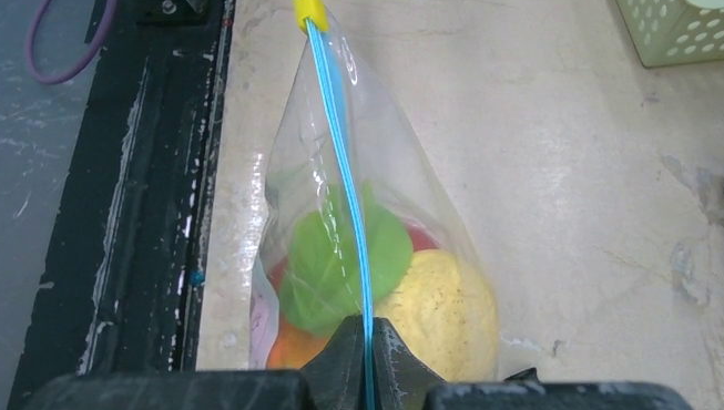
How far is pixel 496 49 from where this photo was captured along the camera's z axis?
431mm

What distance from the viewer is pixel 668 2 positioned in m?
0.356

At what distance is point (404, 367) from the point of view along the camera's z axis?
3.83 inches

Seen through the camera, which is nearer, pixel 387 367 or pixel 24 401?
pixel 387 367

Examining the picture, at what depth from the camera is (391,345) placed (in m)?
0.113

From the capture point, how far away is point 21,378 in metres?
0.345

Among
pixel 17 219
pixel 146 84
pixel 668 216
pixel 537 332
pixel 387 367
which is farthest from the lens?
pixel 146 84

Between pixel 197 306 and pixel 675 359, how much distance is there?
0.341 metres

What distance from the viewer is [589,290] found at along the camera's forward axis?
342 millimetres

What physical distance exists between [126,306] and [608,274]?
0.357 meters

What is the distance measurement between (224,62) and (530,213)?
0.997ft

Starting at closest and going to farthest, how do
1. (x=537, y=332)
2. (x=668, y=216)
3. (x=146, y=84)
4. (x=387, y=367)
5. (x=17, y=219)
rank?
(x=387, y=367), (x=537, y=332), (x=668, y=216), (x=17, y=219), (x=146, y=84)

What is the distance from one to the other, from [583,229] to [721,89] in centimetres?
18.5

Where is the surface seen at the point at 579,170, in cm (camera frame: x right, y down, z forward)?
(17.4, -2.8, 37.9)

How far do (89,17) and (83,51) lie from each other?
0.043 metres

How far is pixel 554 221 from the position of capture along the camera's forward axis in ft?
1.193

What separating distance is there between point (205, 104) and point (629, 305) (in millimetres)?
379

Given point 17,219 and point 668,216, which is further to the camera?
point 17,219

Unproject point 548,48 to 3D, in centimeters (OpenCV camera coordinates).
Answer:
(16.8, -14.1, 42.7)

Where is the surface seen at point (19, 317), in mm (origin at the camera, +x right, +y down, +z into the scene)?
(-255, 84, 363)

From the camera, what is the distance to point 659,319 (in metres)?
0.330

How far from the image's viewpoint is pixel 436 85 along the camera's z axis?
1.382 feet
